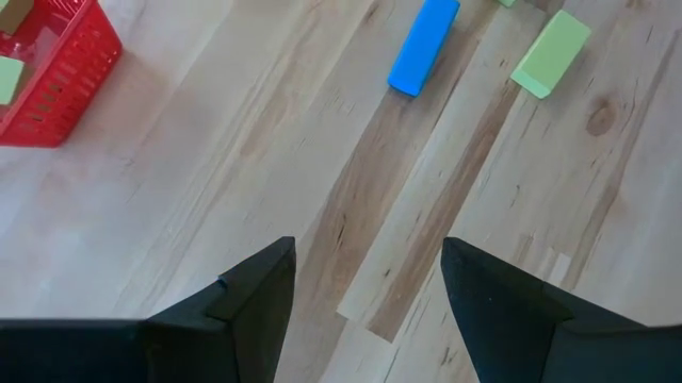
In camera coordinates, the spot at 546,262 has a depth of 9.8 inches.
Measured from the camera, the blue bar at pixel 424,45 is 9.8 inches away.
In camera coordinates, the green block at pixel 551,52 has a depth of 10.0 inches.
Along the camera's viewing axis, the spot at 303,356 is 9.4 inches out.
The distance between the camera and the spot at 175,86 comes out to 10.0 inches.
